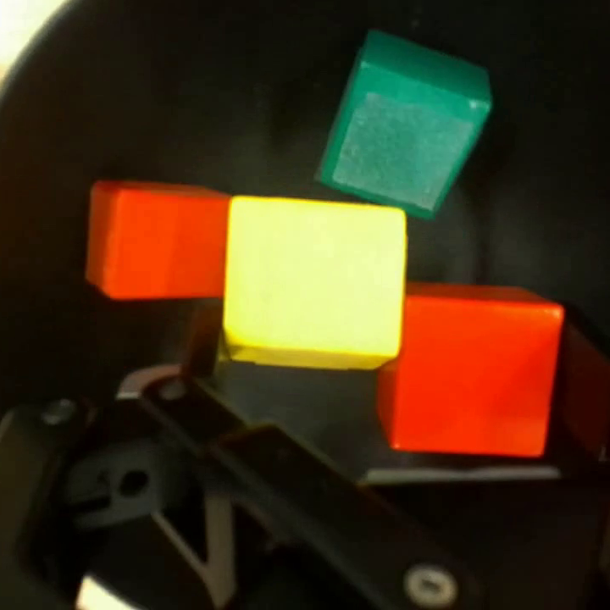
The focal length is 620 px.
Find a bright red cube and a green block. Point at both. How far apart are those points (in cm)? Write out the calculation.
Bright red cube: pixel (475, 373), depth ≈ 14.6 cm
Green block: pixel (410, 128), depth ≈ 14.8 cm
Offset in the image plane ≈ 6.0 cm
Depth offset = 14.8 − 14.6 = 0.2 cm
Distance = √(offset in the image plane² + depth offset²) = √(6.0² + 0.2²) = 6.0 cm
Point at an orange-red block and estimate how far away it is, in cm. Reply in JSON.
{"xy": [160, 242], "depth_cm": 15.2}
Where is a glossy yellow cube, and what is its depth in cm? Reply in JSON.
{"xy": [313, 279], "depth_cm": 14.0}
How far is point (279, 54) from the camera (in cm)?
17.1
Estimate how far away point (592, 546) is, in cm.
7.5
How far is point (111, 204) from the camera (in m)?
0.146
